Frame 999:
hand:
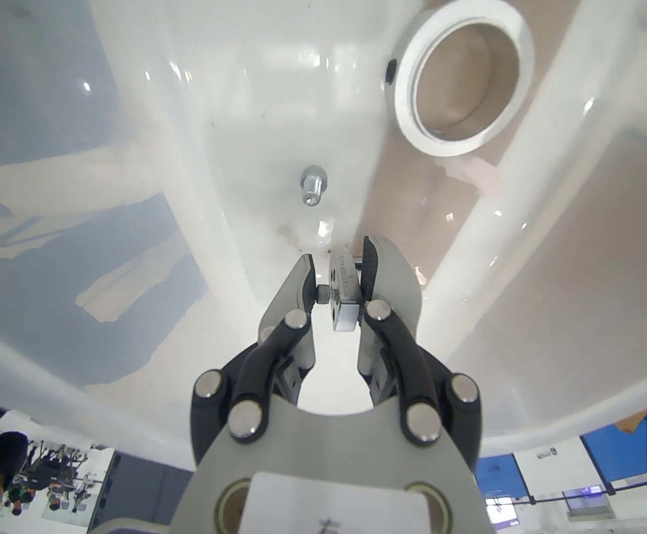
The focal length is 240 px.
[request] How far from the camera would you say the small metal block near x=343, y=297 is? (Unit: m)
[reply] 0.109
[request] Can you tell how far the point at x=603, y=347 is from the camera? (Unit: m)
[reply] 0.119
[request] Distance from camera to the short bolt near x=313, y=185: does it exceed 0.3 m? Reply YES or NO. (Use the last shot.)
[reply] NO
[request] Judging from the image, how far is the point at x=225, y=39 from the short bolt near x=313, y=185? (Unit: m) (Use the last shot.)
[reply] 0.061
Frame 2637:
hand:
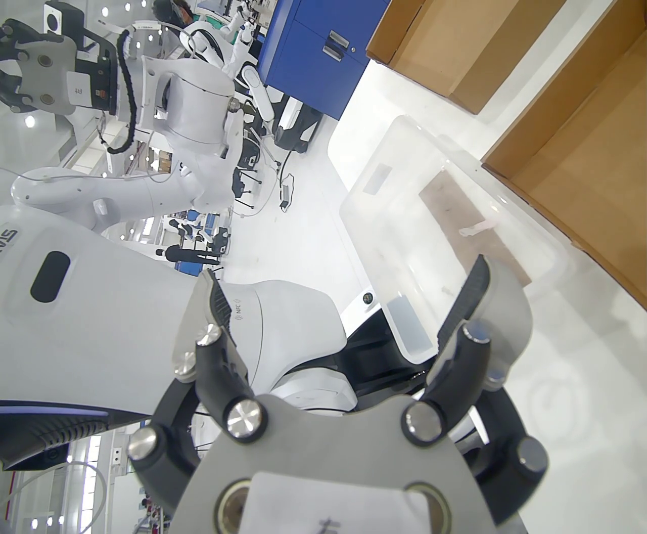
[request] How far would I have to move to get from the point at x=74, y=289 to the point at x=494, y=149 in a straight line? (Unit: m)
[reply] 0.498
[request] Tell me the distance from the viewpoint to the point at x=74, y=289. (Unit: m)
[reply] 0.249
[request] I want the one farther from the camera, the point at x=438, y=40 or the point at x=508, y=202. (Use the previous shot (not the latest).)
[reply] point at x=508, y=202
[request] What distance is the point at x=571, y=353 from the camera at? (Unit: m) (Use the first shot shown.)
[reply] 0.136
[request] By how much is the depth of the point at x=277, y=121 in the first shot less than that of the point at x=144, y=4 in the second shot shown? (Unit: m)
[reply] 4.063
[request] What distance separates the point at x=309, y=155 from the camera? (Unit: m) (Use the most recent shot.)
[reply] 2.408
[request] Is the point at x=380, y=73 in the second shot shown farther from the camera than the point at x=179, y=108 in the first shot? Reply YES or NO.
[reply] YES
